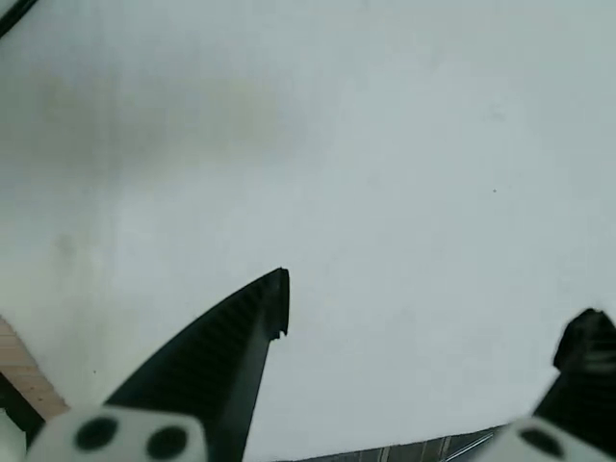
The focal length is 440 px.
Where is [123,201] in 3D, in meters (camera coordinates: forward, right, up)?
(0.164, -0.067, 0.009)

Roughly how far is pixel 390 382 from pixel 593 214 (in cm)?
15.9

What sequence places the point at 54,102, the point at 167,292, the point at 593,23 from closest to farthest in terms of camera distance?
the point at 54,102
the point at 167,292
the point at 593,23

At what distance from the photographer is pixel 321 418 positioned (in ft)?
0.77

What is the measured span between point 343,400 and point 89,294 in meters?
0.14

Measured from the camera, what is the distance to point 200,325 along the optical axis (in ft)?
0.34

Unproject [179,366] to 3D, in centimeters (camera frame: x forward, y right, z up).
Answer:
(9.1, -2.6, -2.9)

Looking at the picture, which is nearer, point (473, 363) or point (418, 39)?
point (418, 39)

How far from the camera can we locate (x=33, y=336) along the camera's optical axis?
167 millimetres

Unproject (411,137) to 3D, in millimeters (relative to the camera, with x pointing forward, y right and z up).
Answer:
(202, 50, 40)

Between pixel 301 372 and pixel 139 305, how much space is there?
0.09 metres

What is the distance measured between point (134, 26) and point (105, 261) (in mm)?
86

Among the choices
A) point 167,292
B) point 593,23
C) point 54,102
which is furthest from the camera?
point 593,23

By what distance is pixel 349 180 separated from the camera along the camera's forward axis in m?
0.20

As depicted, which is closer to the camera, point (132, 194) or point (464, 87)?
point (132, 194)

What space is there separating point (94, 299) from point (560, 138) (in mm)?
242

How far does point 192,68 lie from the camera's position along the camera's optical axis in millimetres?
160

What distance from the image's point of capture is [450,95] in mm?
203

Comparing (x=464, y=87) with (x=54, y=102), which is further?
(x=464, y=87)

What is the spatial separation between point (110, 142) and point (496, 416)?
283 millimetres

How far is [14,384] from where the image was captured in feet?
0.56

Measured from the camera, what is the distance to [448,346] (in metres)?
0.25

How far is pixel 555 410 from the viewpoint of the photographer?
0.08m
